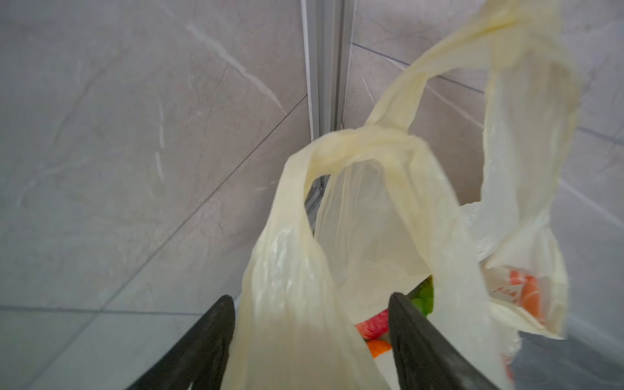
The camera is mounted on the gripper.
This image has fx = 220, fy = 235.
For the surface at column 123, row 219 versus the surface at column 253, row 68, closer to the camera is the surface at column 123, row 219.
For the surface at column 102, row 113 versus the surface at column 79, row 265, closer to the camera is the surface at column 102, row 113.
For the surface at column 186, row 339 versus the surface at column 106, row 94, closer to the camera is the surface at column 186, row 339.
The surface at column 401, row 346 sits 8 cm from the camera.
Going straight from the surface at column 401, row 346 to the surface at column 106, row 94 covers 18 cm.
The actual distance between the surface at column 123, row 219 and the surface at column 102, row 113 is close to 7 cm.
